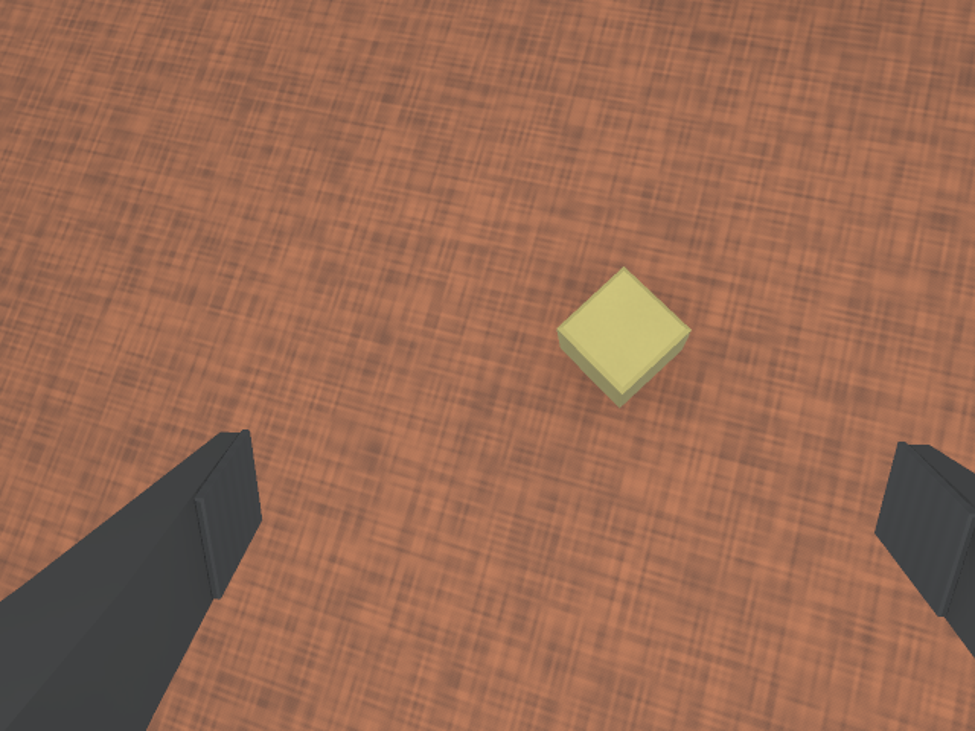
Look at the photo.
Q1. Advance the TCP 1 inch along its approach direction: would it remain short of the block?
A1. Yes

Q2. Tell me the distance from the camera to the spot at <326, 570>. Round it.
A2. 7 inches from the camera.

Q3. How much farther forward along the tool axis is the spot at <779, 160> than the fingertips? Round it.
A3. Estimated 4 inches.

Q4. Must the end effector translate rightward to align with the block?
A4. Yes

